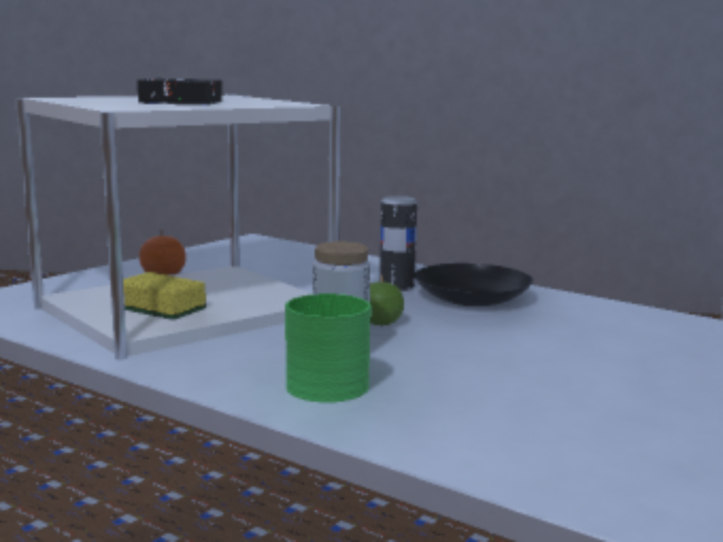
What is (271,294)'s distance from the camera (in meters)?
1.226

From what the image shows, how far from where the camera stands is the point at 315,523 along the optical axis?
7.283 feet

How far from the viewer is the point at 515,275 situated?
131.5 centimetres

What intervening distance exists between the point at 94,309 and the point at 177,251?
0.224 m

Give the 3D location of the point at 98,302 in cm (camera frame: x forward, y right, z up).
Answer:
(117.1, -34.0, -4.2)

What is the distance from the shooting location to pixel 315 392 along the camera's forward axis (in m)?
0.897

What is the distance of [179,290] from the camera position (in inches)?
43.58

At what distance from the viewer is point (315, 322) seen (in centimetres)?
87.9

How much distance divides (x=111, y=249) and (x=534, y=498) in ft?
1.748

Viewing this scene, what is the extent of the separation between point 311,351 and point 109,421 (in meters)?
2.098

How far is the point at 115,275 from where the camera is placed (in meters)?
0.988

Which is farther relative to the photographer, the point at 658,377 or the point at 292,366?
the point at 658,377

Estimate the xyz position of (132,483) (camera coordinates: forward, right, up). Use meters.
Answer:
(2.418, -0.617, -0.574)

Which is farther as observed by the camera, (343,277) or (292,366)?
(343,277)

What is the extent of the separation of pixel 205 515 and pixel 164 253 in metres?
1.131

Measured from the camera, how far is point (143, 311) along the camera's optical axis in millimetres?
1124
